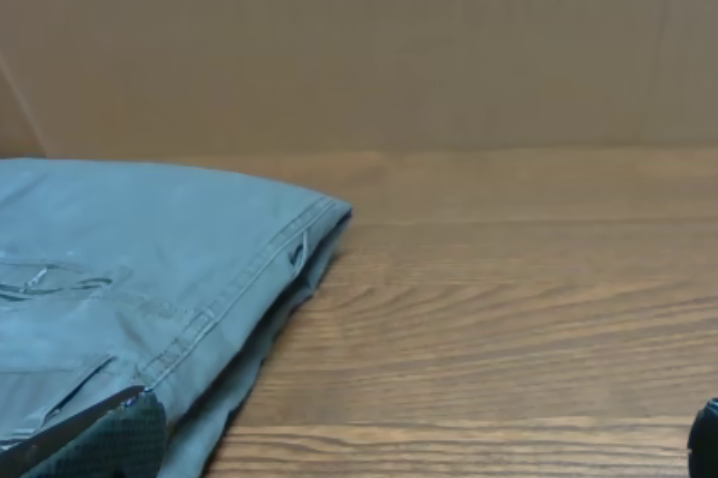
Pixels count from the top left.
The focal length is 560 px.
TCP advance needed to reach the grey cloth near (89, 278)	8 in.
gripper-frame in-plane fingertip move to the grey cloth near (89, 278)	8 in left and 4 in down.
